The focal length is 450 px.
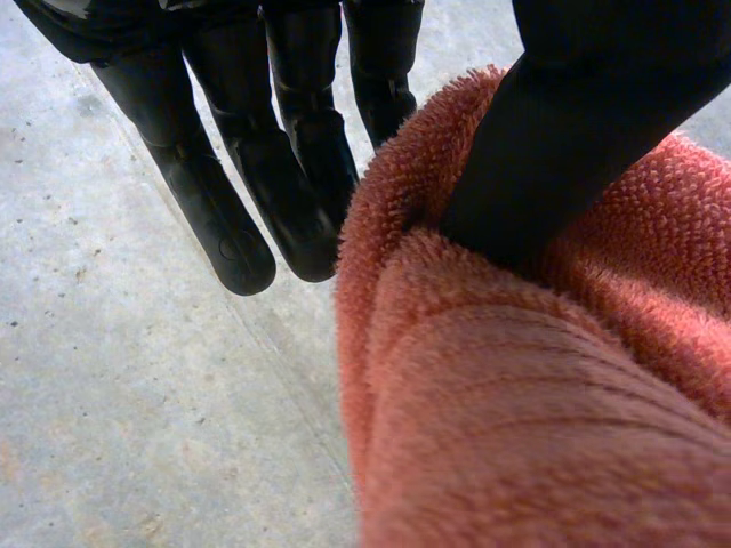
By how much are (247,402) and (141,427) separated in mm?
144

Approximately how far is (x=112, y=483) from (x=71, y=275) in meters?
0.30

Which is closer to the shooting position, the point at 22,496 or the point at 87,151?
the point at 22,496

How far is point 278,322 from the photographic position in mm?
716

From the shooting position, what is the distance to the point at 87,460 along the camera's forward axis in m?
0.58

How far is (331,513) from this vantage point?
2.091 feet

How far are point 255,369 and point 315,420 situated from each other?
0.395ft

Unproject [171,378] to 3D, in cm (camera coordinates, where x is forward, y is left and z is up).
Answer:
(64.3, 28.0, -14.5)

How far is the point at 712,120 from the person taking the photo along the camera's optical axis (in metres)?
1.15

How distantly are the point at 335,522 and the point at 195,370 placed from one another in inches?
11.67

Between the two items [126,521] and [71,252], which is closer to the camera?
[126,521]

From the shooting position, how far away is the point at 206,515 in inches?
23.39

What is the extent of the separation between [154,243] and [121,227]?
0.06 m

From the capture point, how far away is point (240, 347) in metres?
0.69

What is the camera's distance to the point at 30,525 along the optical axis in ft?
1.77

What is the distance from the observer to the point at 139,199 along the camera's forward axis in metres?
0.72

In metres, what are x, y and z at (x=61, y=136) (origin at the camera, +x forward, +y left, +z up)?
(0.723, 0.497, 0.230)

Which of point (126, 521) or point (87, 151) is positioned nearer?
point (126, 521)

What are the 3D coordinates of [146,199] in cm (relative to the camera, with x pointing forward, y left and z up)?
(72.6, 35.7, 12.8)

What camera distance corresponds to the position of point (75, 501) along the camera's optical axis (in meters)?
0.56

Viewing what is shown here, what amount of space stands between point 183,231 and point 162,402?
269 millimetres
